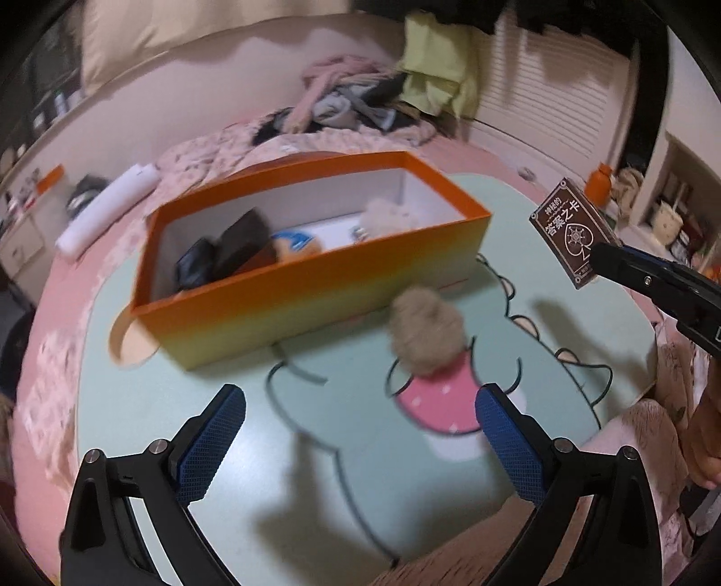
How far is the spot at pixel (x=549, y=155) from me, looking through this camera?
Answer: 0.638 meters.
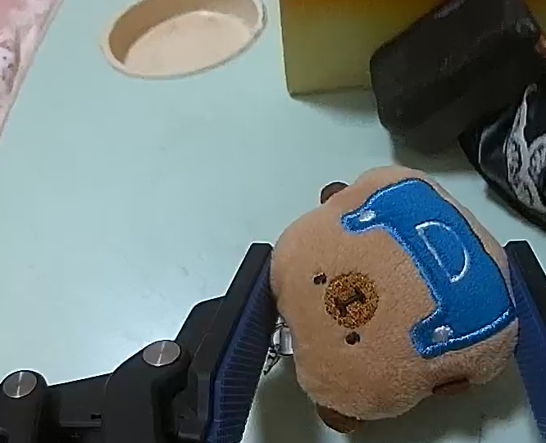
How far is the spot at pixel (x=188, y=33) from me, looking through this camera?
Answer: 0.245 meters.
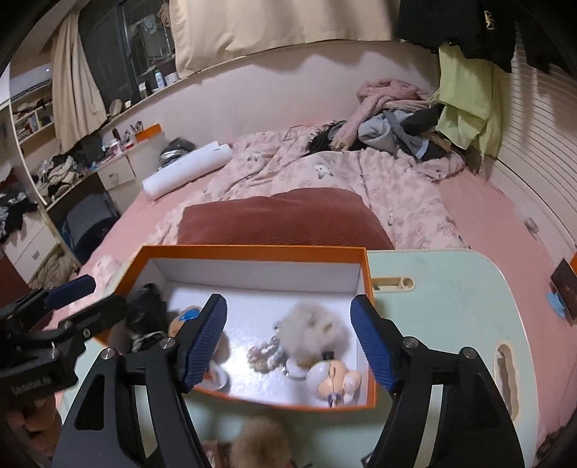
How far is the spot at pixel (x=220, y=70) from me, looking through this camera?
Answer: 0.934 meters.
